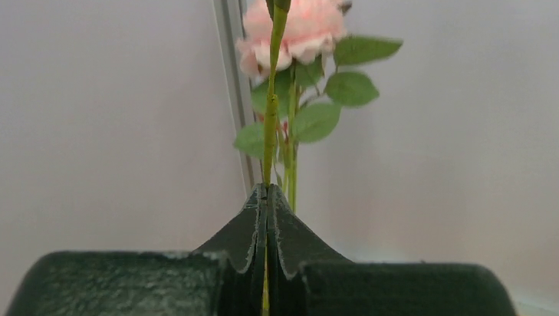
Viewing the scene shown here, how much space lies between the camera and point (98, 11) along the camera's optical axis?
261 millimetres

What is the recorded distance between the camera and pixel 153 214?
1.178ft

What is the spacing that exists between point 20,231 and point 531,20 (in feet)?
1.565

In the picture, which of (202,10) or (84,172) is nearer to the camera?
(84,172)

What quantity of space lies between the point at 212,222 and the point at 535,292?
0.476 metres

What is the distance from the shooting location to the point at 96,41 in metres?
0.264

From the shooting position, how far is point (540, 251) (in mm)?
449

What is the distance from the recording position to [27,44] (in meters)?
0.217

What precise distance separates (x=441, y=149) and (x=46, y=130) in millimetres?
422

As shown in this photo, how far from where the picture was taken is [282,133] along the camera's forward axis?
25.6cm

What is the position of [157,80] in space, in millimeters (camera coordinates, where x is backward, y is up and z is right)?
(-333, 79, -125)

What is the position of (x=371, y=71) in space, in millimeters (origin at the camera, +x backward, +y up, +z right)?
(-407, 106, 112)

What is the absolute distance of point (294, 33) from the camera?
21.0 centimetres

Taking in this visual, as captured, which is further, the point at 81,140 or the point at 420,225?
the point at 420,225

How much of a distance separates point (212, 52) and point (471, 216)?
0.411 meters

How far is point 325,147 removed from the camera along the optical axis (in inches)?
19.51

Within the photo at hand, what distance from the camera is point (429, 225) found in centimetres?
49.8

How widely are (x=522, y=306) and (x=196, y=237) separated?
0.490m

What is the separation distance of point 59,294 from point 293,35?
0.205 m

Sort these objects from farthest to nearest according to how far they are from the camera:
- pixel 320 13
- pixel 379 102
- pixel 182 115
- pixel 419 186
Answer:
pixel 419 186 > pixel 379 102 > pixel 182 115 > pixel 320 13

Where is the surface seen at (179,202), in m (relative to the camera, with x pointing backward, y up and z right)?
(-0.398, -0.053, -0.121)

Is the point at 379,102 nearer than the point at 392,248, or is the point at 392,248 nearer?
the point at 379,102

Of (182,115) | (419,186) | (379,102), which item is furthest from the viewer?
(419,186)
